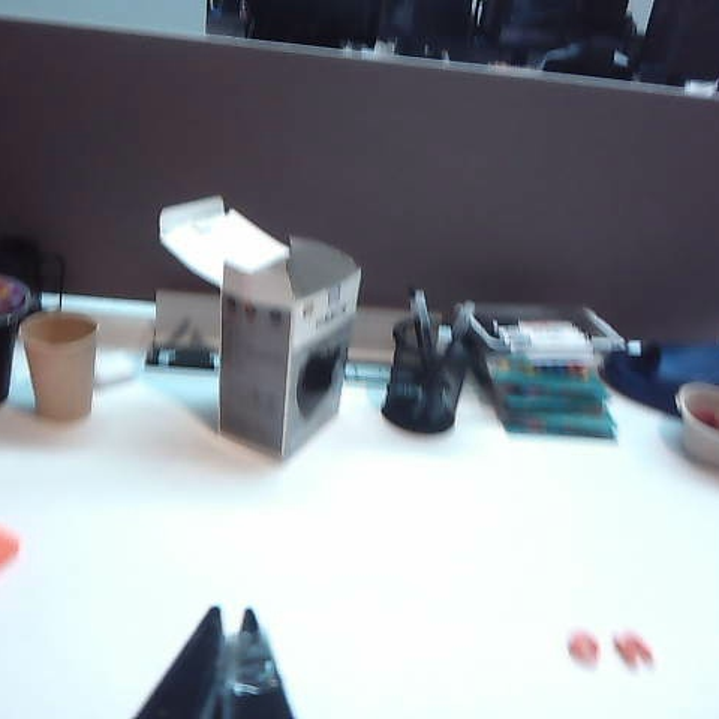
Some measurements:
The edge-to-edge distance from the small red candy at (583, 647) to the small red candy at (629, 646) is 0.015 m.
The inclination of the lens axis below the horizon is 28 degrees.
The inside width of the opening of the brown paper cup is 0.062 m.
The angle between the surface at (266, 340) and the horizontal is 89 degrees.
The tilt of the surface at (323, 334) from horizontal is 89 degrees.
